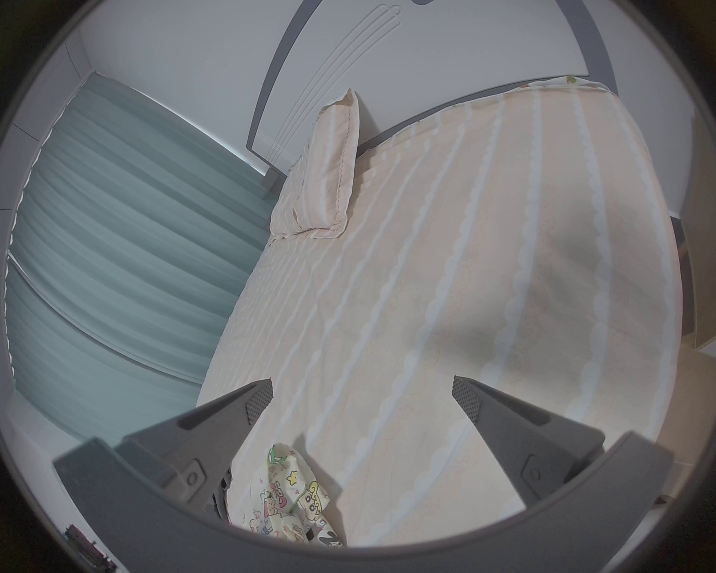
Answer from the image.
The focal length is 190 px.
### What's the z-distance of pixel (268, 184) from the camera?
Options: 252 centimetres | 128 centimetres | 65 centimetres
128 centimetres

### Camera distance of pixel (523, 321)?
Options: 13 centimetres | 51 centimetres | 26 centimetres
13 centimetres

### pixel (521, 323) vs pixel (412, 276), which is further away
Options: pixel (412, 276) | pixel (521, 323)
pixel (412, 276)

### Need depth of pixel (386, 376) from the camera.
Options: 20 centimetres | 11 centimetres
20 centimetres

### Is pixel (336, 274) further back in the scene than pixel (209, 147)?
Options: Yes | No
No

